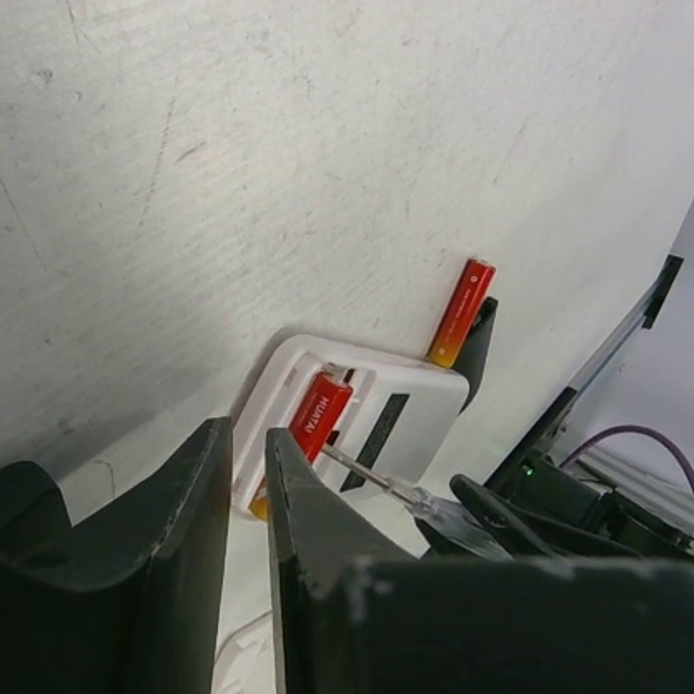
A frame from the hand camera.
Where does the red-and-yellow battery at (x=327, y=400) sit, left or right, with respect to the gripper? right
